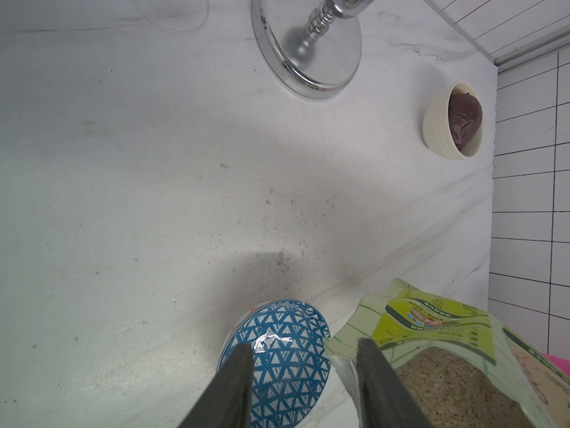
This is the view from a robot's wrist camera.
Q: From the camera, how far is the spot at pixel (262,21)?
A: Estimated at 10.2 inches.
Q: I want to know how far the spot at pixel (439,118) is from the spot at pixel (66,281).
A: About 18.5 inches.
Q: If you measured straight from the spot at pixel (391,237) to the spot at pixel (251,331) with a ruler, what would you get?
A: 10.1 inches
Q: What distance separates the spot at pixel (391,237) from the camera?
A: About 14.6 inches from the camera.
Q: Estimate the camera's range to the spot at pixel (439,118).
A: 13.8 inches or so.
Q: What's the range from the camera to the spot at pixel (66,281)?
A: The spot at pixel (66,281) sits about 7.7 inches away.
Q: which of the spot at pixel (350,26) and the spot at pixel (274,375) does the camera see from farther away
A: That would be the spot at pixel (350,26).
